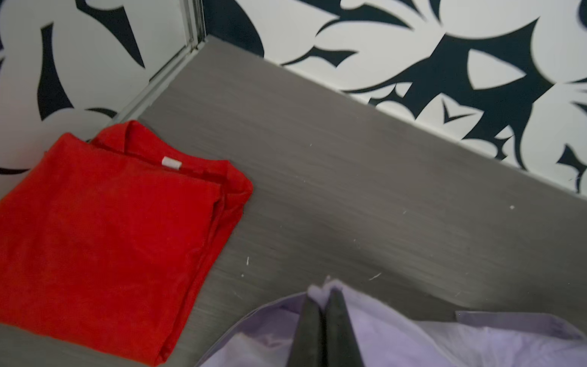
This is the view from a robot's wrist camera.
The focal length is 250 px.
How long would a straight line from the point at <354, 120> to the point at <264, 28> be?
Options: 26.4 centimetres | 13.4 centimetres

26.4 centimetres

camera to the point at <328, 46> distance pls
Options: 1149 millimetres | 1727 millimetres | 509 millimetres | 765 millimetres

509 millimetres

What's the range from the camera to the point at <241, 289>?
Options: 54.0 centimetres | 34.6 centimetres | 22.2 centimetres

34.6 centimetres

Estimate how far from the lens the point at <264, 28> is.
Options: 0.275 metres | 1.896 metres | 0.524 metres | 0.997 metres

0.524 metres

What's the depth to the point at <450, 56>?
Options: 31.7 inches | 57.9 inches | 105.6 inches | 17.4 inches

17.4 inches

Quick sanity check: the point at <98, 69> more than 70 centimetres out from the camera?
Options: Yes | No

No

